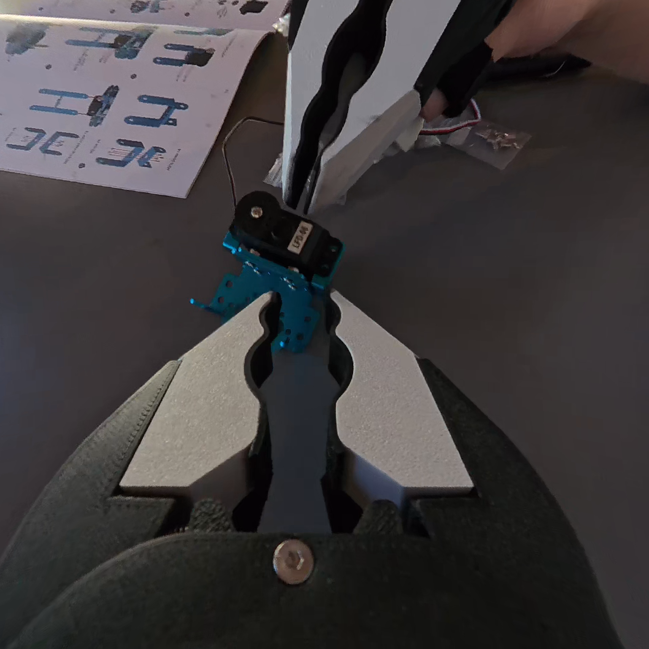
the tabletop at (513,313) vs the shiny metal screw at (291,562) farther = tabletop
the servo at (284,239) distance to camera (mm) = 151
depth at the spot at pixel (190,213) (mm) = 222
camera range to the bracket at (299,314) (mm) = 170
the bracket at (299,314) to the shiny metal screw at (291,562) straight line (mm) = 126
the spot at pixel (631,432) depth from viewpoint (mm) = 160
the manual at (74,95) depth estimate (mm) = 272
